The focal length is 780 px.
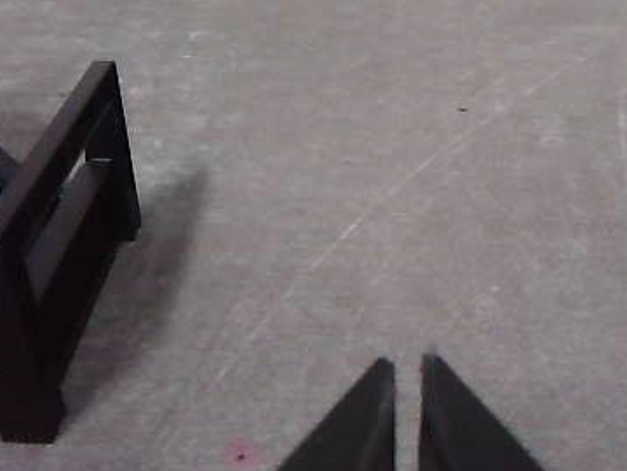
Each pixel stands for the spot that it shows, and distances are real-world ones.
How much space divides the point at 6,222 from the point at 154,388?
0.083 meters

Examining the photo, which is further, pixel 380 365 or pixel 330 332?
pixel 330 332

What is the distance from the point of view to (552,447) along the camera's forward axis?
0.257 metres

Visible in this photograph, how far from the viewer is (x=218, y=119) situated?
434 mm

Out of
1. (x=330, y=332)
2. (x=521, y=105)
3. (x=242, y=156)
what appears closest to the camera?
(x=330, y=332)

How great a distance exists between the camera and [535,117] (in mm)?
437

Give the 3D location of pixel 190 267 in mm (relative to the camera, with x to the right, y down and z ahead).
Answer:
(-50, 13, 335)

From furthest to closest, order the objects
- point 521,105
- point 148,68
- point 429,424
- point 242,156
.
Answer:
point 148,68 → point 521,105 → point 242,156 → point 429,424

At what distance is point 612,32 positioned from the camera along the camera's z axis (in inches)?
21.35

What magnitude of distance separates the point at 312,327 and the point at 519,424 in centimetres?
8.6

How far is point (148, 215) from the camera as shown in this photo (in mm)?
364

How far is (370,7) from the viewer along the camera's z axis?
572 mm

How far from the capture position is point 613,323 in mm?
303

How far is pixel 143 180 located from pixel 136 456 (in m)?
0.161

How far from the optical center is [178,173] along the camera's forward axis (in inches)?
15.43

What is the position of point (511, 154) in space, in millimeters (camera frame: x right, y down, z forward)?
(104, -43, 405)

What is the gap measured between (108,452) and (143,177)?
0.161 metres

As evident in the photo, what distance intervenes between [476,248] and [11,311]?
19.0 centimetres

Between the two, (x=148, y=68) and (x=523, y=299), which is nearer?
(x=523, y=299)

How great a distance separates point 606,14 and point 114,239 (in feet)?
1.375

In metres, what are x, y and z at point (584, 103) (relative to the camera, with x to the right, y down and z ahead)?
(0.161, -0.078, 0.452)

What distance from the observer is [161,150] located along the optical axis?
1.340 ft

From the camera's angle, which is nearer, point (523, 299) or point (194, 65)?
point (523, 299)
